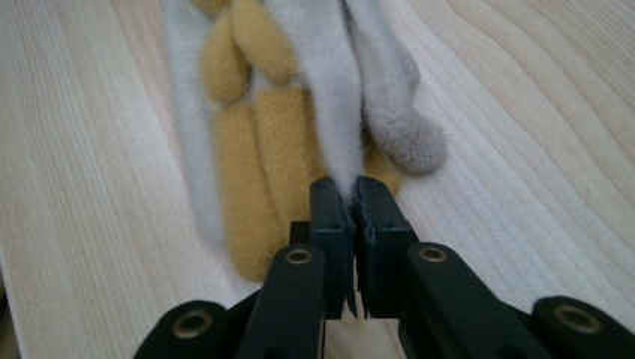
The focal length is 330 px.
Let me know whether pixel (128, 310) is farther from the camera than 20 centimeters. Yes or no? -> no
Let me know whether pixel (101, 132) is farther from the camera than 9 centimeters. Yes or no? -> yes
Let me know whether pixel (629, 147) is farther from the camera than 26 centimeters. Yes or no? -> no
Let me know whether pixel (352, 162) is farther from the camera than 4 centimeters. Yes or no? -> yes
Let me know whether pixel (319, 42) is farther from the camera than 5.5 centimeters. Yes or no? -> yes
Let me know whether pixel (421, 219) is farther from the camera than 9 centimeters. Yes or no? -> yes
